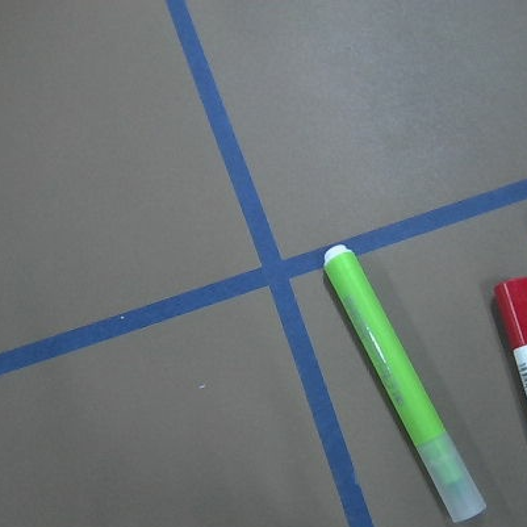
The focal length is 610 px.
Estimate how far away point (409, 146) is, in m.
0.312
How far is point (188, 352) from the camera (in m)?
0.285
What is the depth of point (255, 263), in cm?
29.6
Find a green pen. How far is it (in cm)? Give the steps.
Position in the image: (463, 500)
Endpoints: (333, 247), (471, 516)
Size in the image = √((471 − 333)² + (516 − 247)²) = 302 px
Real size ≈ 13.2 cm
Depth = focal length × real size ÷ size in the image = 610 × 13.2 ÷ 302 = 26.7 cm
